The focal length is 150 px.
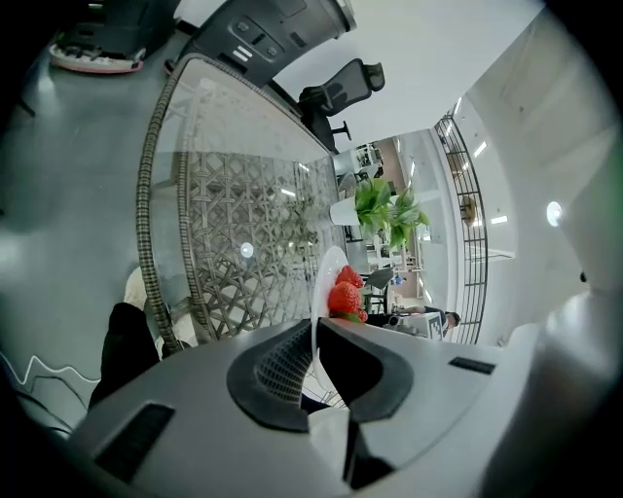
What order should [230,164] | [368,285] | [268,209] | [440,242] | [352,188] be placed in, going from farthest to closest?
1. [440,242]
2. [368,285]
3. [352,188]
4. [268,209]
5. [230,164]

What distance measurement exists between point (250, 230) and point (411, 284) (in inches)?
206.74

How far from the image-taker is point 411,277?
4.142 metres

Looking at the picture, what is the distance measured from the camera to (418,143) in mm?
3615

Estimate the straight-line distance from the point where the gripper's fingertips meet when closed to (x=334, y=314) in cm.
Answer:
2.5

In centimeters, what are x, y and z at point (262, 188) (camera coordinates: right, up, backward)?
(-9.9, 12.1, -26.9)

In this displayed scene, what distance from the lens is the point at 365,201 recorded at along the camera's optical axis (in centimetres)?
43.3

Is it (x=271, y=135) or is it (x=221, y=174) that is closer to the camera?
(x=221, y=174)

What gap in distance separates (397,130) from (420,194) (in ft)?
8.478

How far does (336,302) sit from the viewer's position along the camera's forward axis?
130 millimetres

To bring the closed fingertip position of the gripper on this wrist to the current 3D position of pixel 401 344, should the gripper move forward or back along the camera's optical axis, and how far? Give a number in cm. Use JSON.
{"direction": "back", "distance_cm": 4.9}

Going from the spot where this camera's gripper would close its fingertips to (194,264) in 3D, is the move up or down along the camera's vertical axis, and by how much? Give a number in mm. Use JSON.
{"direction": "up", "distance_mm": 35}

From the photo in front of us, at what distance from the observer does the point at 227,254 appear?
200 mm

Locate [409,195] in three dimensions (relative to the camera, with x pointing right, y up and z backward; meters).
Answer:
(0.298, 0.165, -0.391)

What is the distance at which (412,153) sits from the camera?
3908 millimetres

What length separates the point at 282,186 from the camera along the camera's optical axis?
0.322 metres

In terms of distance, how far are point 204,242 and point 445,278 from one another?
16.717 ft

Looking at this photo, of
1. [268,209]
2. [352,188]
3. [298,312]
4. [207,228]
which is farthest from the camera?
[352,188]

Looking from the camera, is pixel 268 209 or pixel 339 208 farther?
pixel 339 208

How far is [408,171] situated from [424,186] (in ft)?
2.805

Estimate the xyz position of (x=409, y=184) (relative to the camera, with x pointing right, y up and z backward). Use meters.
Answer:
(3.270, 2.206, -4.216)

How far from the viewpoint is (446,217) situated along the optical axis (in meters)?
3.202

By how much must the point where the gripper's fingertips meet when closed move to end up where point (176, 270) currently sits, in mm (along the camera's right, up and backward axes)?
(-162, 29, -21)

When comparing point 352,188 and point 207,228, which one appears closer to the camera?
point 207,228

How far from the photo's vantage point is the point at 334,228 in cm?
55.8

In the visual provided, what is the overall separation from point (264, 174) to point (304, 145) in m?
0.240

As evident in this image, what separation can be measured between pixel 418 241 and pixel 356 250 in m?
2.112
